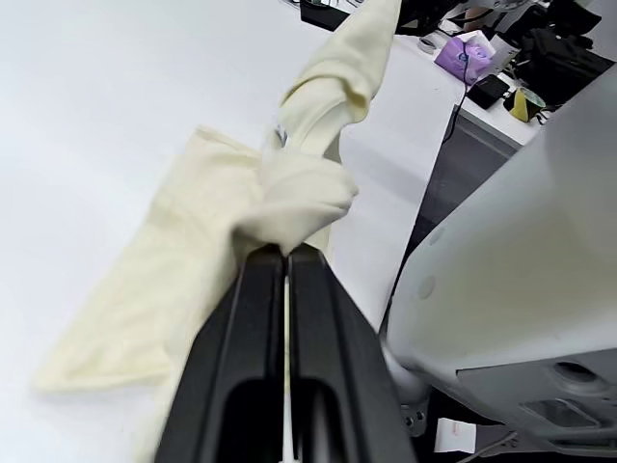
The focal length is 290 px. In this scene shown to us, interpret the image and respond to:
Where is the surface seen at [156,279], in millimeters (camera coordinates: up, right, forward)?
(-30, -132, 255)

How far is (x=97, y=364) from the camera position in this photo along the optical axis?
0.214 meters

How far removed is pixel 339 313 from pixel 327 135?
0.103 m

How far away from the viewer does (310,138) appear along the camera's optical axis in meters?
0.139

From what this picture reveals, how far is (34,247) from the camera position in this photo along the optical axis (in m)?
0.246

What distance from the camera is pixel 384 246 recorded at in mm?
377

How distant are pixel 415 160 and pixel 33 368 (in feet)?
1.814

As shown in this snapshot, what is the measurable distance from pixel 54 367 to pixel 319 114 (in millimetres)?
247

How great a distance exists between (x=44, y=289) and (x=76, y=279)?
0.022 m

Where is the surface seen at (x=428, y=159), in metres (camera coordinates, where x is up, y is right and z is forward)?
(0.157, 0.221, 0.536)

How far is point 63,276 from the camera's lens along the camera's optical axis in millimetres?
241

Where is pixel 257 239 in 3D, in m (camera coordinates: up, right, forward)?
(0.002, -0.015, 0.087)

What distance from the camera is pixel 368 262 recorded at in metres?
0.353

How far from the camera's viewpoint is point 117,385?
21.2 centimetres

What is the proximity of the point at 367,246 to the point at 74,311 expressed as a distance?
29.7 cm

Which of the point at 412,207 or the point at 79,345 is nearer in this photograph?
the point at 79,345

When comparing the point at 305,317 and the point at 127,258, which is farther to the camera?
the point at 127,258

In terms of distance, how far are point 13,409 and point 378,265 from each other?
1.103 ft

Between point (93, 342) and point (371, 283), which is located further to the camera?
point (371, 283)

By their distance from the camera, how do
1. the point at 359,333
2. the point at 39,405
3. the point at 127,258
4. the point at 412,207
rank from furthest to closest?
the point at 412,207, the point at 127,258, the point at 39,405, the point at 359,333

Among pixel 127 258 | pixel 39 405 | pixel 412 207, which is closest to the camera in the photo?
pixel 39 405

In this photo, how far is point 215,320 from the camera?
2.52 inches

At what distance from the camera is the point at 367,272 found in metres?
0.344
